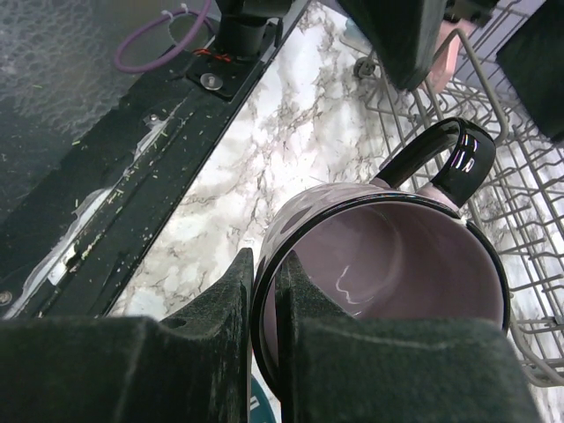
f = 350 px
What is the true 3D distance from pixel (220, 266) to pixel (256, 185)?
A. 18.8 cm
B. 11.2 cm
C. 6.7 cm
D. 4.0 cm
B.
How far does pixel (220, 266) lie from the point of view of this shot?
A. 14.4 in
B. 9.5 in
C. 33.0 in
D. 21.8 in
A.
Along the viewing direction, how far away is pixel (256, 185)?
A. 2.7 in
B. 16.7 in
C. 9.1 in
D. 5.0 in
B.
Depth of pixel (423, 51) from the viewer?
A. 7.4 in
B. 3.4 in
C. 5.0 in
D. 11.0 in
C.
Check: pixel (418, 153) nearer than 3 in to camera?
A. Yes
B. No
B.
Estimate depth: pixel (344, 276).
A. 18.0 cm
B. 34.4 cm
A.
